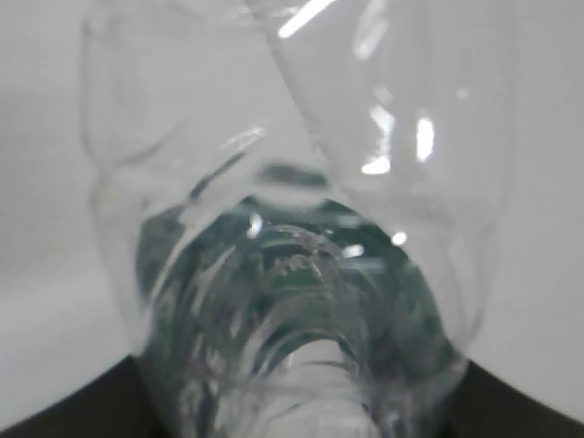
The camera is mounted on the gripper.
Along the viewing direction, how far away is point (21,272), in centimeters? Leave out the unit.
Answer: 30.5
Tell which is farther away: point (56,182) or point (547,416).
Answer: point (56,182)
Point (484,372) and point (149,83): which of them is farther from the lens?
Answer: point (149,83)
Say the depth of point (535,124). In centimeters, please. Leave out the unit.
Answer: 36.8
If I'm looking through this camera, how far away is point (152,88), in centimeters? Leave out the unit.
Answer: 32.8
